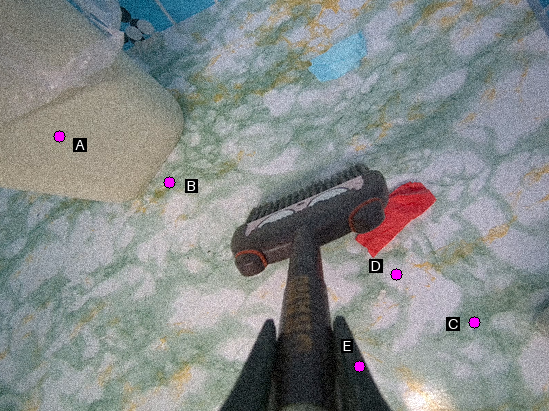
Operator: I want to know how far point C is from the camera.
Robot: 201 millimeters
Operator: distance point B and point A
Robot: 130 millimeters
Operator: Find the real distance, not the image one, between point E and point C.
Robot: 225 millimeters
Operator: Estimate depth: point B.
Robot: 367 millimeters
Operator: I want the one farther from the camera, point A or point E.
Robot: Point A
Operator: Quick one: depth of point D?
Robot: 232 millimeters
